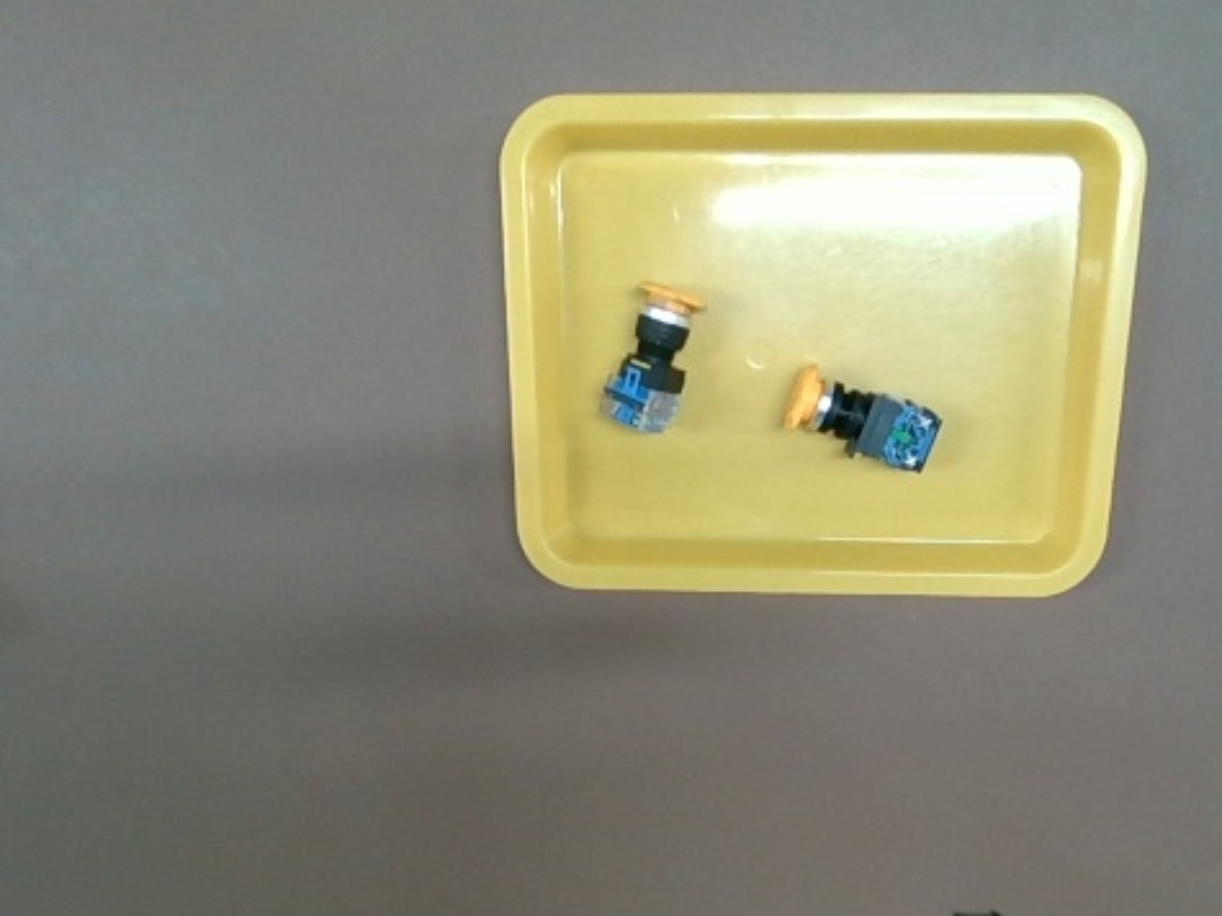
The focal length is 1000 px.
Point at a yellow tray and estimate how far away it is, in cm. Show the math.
Pixel: (798, 531)
Endpoints: (508, 347), (1128, 347)
Size in pixels = 1128 − 508 = 620 px
Real size ≈ 32.9 cm
Distance = focal length × real size / size in pixels = 1000 × 32.9 / 620 = 53.1 cm
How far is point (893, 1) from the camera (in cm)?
50.8
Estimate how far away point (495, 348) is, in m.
0.566
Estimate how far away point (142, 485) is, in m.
0.598
